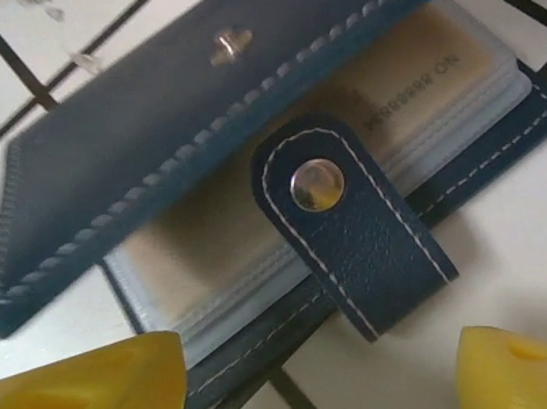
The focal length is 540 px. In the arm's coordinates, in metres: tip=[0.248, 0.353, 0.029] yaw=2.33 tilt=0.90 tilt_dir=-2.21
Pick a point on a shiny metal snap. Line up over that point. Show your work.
Shiny metal snap: at (319, 181)
Where the gripper would land: (339, 364)
Error right in the picture ≈ 0.002 m
Error up in the picture ≈ 0.030 m
Picture right, in the arm's axes = (cos(yaw), sin(yaw)) = (cos(2.33), sin(2.33)) = (-0.688, 0.725)
Picture up, in the arm's axes = (-sin(yaw), cos(yaw)) = (-0.725, -0.688)
Move = error right × picture right + error up × picture up = 0.002 × (-0.688, 0.725) + 0.030 × (-0.725, -0.688) = (-0.023, -0.019) m
New position = tip + move = (0.248, 0.353) + (-0.023, -0.019) = (0.225, 0.334) m
Length of the move = √((-0.023)² + (-0.019)²) = 0.030 m
Lined up to begin with (within 0.02 m)? 0.030 ≥ 0.02, so no
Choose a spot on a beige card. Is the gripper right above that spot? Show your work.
Beige card: at (192, 253)
Where the gripper would land: (339, 364)
Error right in the picture ≈ -0.027 m
Error up in the picture ≈ 0.022 m
Picture right, in the arm's axes = (cos(yaw), sin(yaw)) = (cos(2.33), sin(2.33)) = (-0.688, 0.725)
Picture up, in the arm's axes = (-sin(yaw), cos(yaw)) = (-0.725, -0.688)
Move = error right × picture right + error up × picture up = -0.027 × (-0.688, 0.725) + 0.022 × (-0.725, -0.688) = (0.003, -0.035) m
New position = tip + move = (0.248, 0.353) + (0.003, -0.035) = (0.251, 0.318) m
Length of the move = √(0.003² + (-0.035)²) = 0.035 m
Lined up (within 0.02 m)? 0.035 ≥ 0.02, so no
